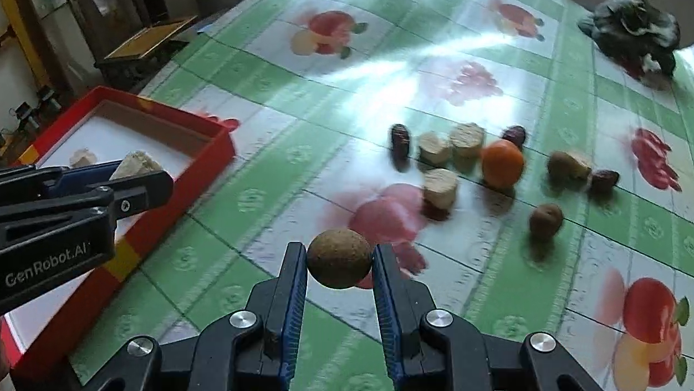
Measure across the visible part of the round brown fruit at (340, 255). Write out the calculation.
Real span ~ 2.2 cm
Edges: (334, 289), (345, 228)
Span in pixels = sqrt((345 - 334)**2 + (289 - 228)**2) = 62 px
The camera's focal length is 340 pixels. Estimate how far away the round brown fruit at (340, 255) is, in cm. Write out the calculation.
Depth = focal length * real span / span in pixels = 340 * 2.2 / 62 = 12.1 cm
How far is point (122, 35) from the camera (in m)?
1.478
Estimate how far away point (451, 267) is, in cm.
19.8
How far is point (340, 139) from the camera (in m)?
0.294
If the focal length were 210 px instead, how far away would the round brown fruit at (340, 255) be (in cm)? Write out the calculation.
Depth = focal length * real span / span in pixels = 210 * 2.2 / 62 = 7.5 cm
